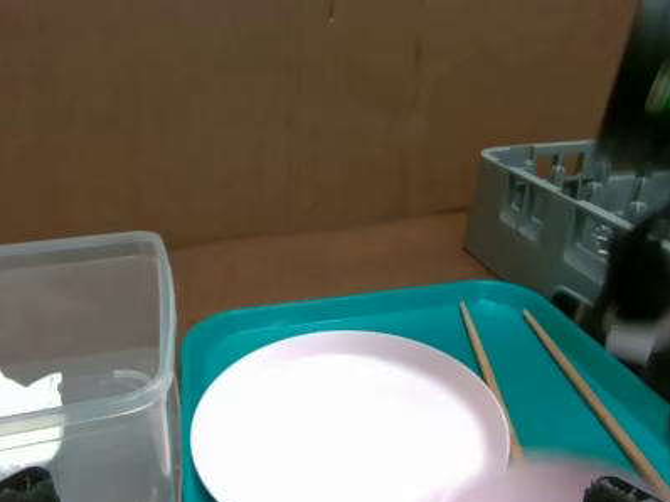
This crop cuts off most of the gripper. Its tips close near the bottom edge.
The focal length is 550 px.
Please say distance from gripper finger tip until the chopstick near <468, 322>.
37.6 centimetres

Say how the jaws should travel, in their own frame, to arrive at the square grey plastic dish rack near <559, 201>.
19.4 centimetres right / 4.8 centimetres down / 36.8 centimetres forward

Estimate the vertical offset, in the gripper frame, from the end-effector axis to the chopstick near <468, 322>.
13.9 centimetres down

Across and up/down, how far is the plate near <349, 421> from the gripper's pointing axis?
1.7 centimetres right / 14.9 centimetres down

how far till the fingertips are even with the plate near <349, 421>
21.1 centimetres

